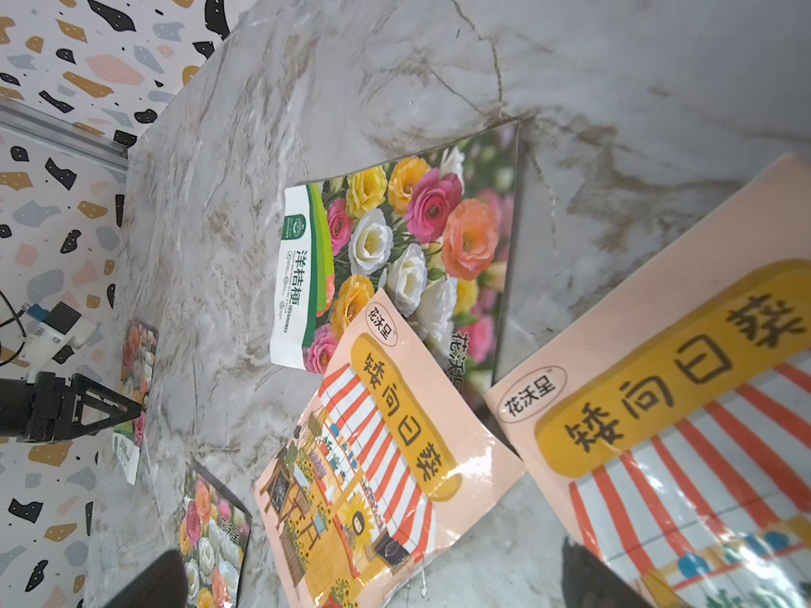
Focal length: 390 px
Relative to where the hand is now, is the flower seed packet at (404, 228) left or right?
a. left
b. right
b. right
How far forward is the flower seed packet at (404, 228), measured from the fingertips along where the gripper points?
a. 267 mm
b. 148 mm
b. 148 mm
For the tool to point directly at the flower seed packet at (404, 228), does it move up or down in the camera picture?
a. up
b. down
a. up
